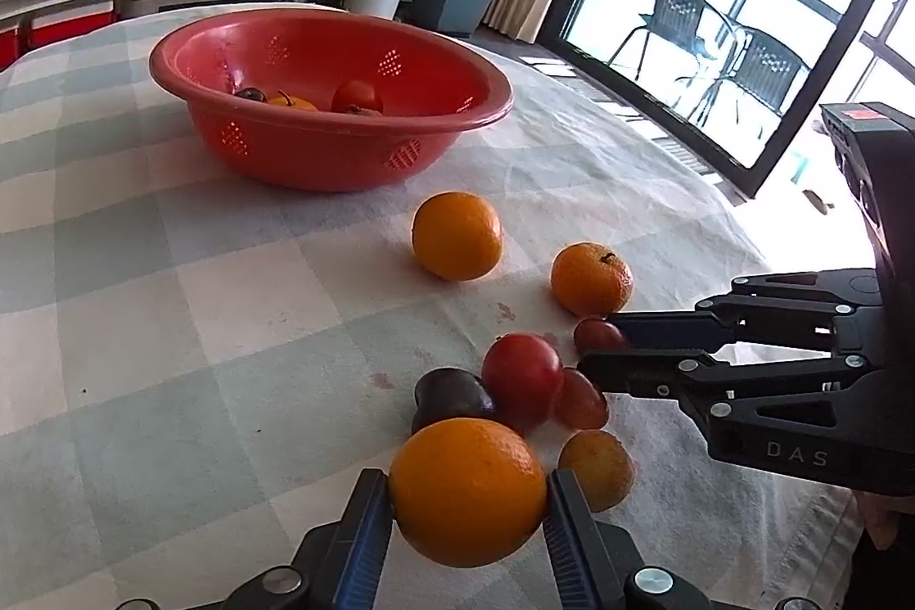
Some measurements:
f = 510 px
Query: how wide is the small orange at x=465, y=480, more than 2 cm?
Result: Yes.
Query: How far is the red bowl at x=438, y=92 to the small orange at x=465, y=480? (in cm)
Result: 26.8 cm.
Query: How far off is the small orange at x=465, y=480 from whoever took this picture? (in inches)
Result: 4.0 in.
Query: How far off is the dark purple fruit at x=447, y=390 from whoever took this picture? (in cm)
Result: 15.7 cm.
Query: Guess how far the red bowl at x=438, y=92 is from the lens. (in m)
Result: 0.289 m.
